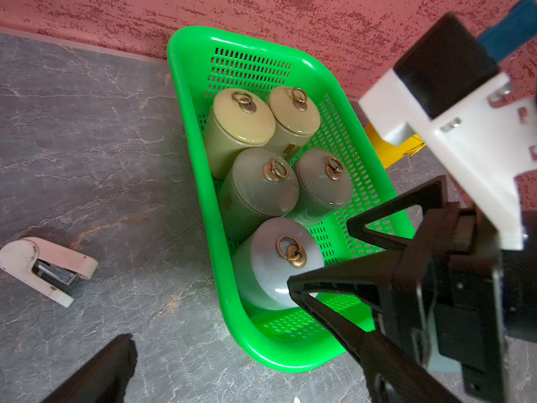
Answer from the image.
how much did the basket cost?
can't tell from the photo
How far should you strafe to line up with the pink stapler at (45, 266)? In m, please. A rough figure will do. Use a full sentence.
To line the gripper up with the pink stapler at (45, 266), it needs to move 0.18 m to the left.
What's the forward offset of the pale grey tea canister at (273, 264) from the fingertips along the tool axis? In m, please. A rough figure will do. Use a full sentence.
The fingertips would draw level with the pale grey tea canister at (273, 264) after a forward move of 0.11 m.
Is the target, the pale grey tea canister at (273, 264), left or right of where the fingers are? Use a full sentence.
To center on the pale grey tea canister at (273, 264), the arm must translate right.
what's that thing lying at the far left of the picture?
a small pale pink stapler
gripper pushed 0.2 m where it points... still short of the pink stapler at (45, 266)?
no
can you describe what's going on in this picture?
a bright green plastic basket holding five lidded canisters sits on a grey, marble-look surface against a reddish pink wall. a black and white gripper reaches in from the right, and a small item lies off on the left.
